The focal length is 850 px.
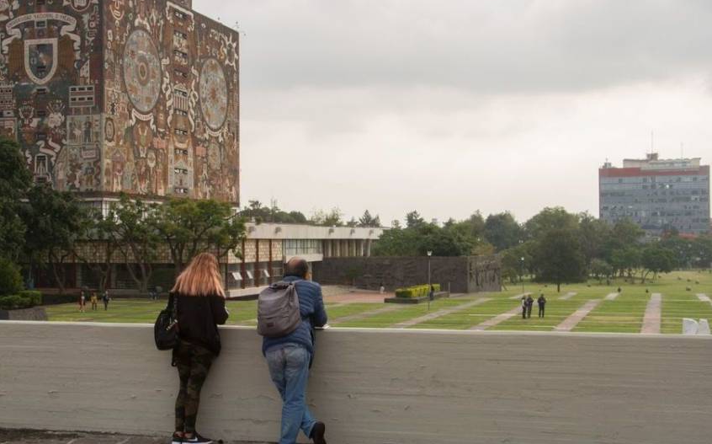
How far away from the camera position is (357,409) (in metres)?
5.94

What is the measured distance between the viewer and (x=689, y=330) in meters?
11.6

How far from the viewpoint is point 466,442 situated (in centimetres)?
570

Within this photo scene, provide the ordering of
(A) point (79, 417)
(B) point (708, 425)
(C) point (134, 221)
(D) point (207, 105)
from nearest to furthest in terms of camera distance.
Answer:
(B) point (708, 425) < (A) point (79, 417) < (C) point (134, 221) < (D) point (207, 105)

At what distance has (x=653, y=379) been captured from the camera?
544 centimetres

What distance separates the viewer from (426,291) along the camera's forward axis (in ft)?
184

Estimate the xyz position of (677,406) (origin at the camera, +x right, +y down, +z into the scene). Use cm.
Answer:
(204, 117, 539)

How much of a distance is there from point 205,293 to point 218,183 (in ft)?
179

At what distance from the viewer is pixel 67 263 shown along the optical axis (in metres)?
52.5

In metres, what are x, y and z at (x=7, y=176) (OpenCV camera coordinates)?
(-16.93, -2.21, 41.09)

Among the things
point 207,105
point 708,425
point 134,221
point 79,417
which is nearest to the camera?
point 708,425

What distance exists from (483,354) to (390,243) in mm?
72250

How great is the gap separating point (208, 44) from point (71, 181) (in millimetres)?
14704

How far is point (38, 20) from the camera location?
49.8 metres

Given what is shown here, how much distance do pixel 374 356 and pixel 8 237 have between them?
36.4m

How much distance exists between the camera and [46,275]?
52884mm

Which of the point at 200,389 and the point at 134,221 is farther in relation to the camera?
the point at 134,221

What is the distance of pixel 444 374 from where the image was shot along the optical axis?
5788mm

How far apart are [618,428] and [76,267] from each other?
50880 millimetres

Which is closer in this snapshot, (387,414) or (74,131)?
(387,414)

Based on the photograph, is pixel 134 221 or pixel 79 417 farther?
pixel 134 221

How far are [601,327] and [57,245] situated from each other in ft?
94.6

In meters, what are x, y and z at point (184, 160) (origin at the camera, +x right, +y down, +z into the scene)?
(-11.30, -4.05, 55.81)
